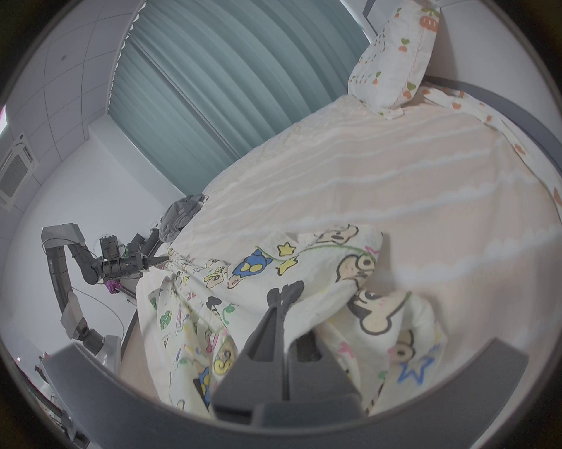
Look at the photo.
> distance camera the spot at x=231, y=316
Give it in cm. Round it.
13
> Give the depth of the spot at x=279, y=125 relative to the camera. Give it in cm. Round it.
129
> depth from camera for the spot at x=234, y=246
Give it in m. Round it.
0.29
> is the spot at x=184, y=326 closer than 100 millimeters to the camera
no
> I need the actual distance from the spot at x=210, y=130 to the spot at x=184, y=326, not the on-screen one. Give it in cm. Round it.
188
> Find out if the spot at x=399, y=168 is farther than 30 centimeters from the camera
no
